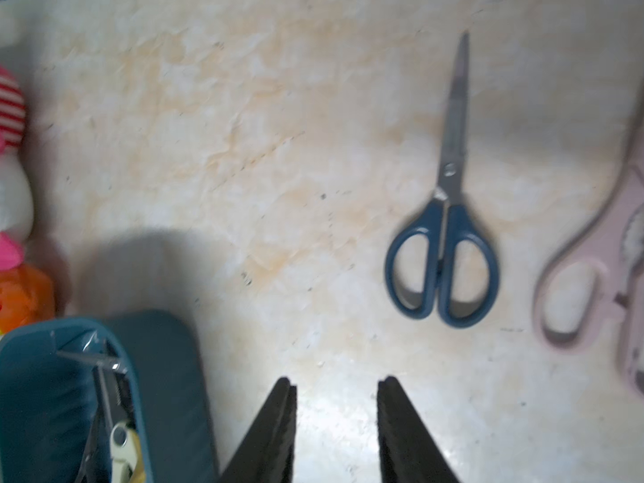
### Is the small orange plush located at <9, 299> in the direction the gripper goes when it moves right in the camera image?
No

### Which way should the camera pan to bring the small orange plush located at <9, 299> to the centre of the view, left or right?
Left

